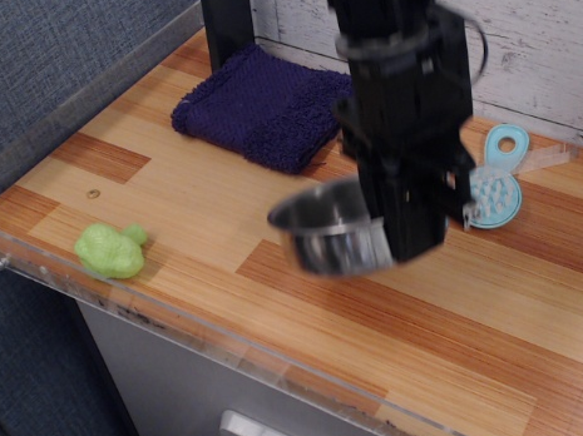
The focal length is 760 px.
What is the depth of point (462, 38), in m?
0.330
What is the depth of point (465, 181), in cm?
31.7
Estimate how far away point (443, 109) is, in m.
0.340
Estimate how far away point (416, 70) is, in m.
0.323
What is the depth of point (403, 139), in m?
0.333
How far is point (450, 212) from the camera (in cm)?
32.6
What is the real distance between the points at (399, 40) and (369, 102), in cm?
3.4
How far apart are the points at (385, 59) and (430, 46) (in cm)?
2.3
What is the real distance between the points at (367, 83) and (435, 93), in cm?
3.0
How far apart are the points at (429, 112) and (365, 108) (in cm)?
2.8
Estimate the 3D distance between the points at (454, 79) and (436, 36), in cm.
2.3
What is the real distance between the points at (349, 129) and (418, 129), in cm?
6.0
